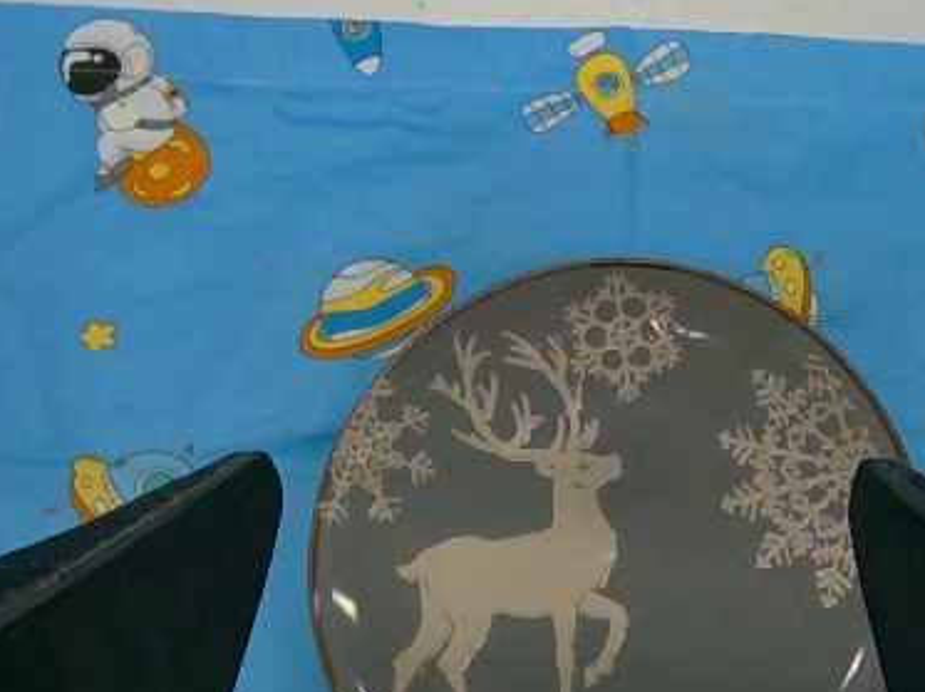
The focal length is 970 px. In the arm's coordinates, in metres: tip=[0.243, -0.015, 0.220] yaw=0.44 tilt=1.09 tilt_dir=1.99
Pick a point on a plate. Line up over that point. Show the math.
Plate: pixel (611, 549)
Spot straight below the gripper: (556, 530)
Error right in the picture ≈ 0.019 m
Error up in the picture ≈ -0.007 m
Picture right, in the arm's axes = (cos(yaw), sin(yaw)) = (cos(0.44), sin(0.44)) = (0.905, 0.426)
Picture up, in the arm's axes = (-sin(yaw), cos(yaw)) = (-0.426, 0.905)
Move = error right × picture right + error up × picture up = 0.019 × (0.905, 0.426) + (-0.007) × (-0.426, 0.905) = (0.020, 0.002) m
Target = tip + move = (0.243, -0.015) + (0.020, 0.002) = (0.263, -0.013) m
Length of the move = √(0.020² + 0.002²) = 0.02010 m
Lined up before the move (within 0.02 m)? 0.02010 ≥ 0.02, so no
